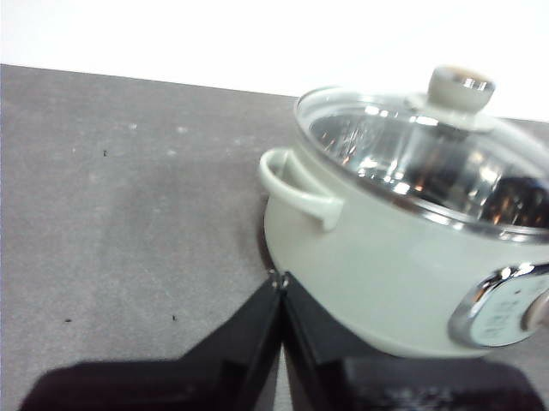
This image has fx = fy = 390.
Operator: If the lid swapped spots with whatever lies at the centre of the frame, would the centre item head right or left?
Robot: right
Operator: Does dragging the lid rightward take it away from the middle of the image?
Robot: yes
